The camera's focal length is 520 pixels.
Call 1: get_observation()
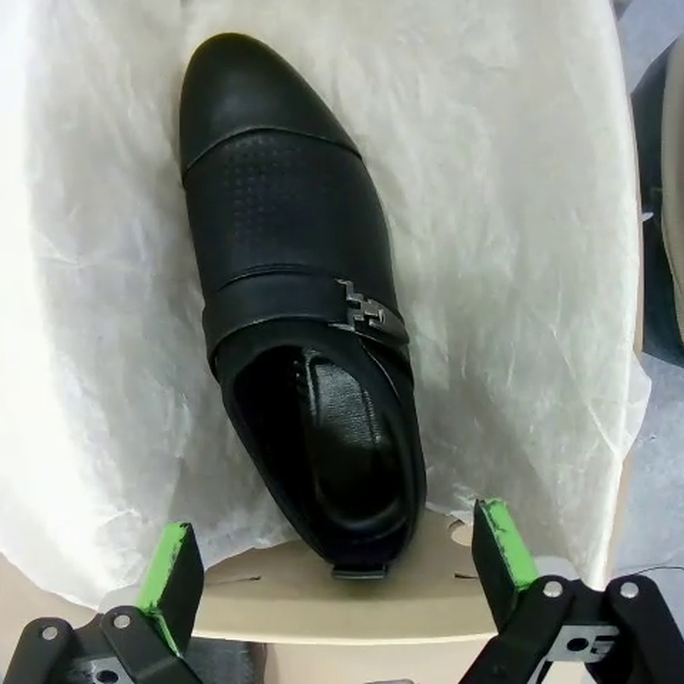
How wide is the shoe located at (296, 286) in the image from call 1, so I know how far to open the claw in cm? about 8.0 cm
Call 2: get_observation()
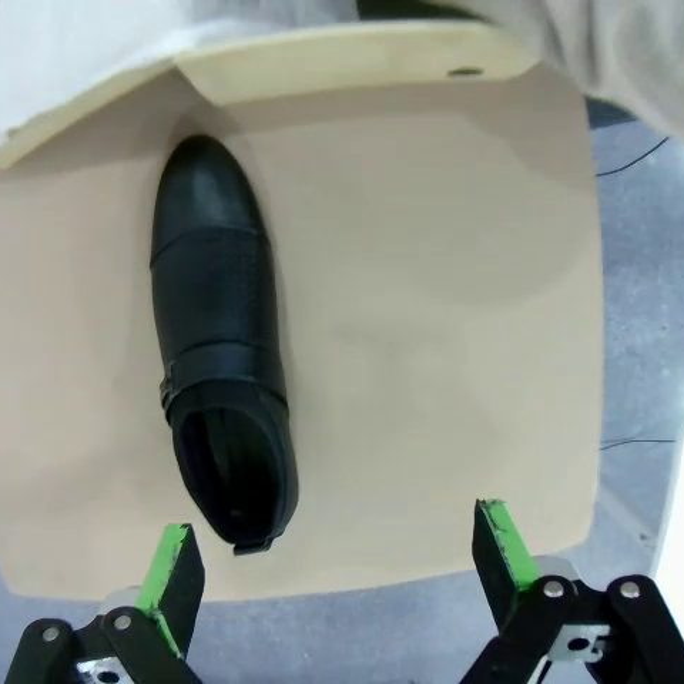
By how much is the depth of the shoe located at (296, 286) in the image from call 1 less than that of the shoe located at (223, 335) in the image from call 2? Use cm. 10.0 cm
